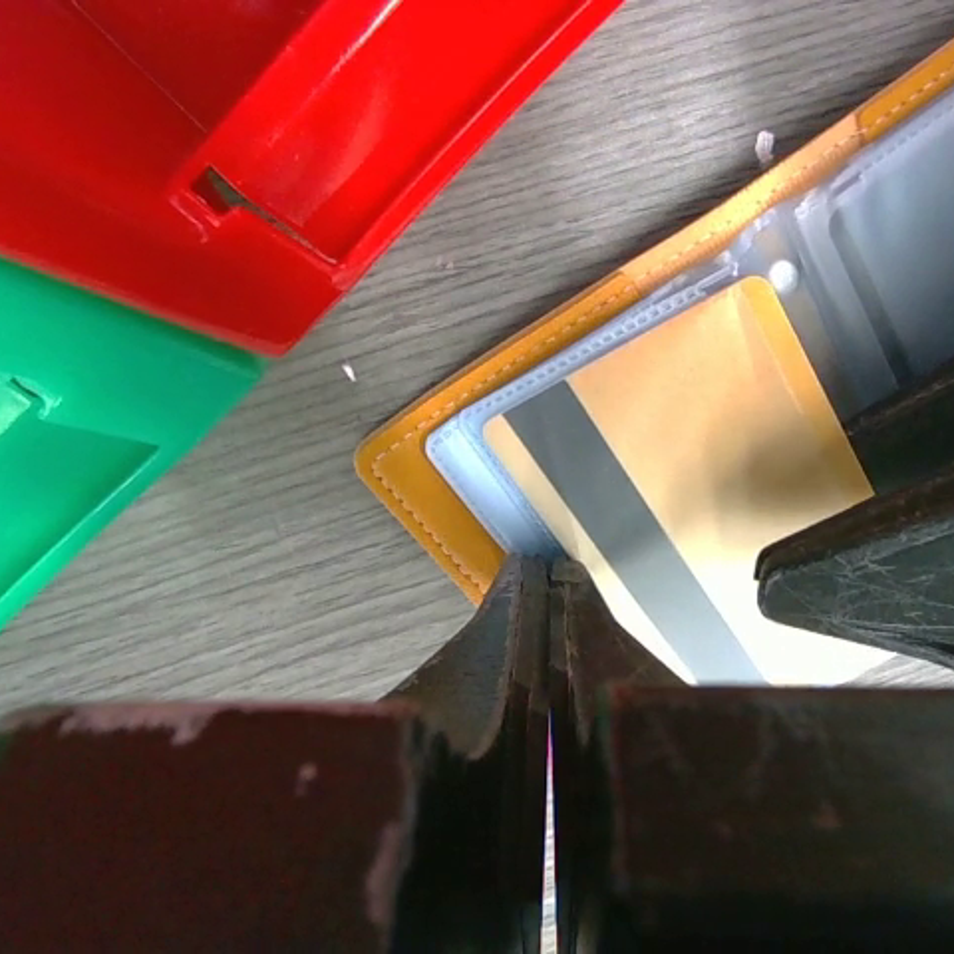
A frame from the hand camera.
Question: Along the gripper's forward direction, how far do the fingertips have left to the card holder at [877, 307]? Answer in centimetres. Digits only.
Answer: 3.1

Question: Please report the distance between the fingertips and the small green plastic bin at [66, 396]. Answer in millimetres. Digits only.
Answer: 89

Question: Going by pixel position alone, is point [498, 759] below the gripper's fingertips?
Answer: yes

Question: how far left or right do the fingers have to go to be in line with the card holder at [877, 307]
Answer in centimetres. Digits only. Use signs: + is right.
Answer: 6.0

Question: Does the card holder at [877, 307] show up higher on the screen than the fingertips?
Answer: yes

